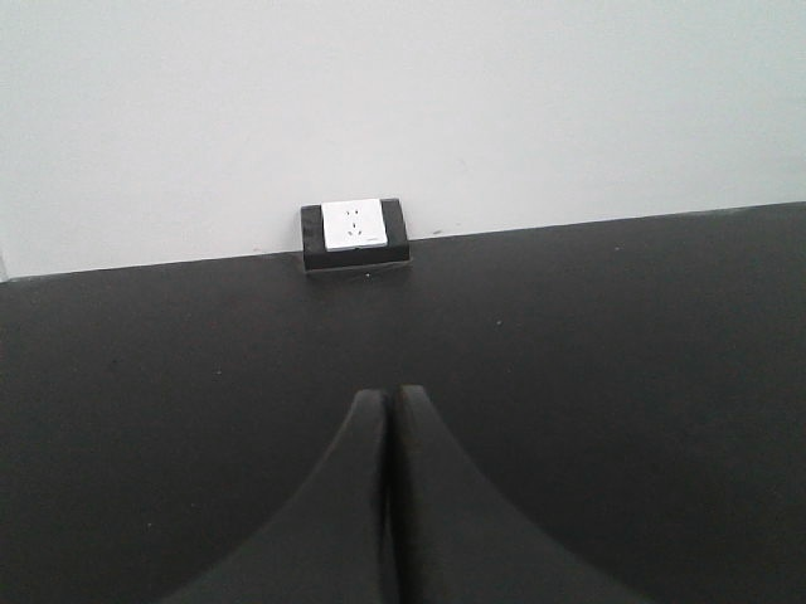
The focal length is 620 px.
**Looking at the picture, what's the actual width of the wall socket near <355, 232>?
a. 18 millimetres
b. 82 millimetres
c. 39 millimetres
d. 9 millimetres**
b

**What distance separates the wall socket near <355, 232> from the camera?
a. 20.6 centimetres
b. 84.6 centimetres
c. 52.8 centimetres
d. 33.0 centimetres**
b

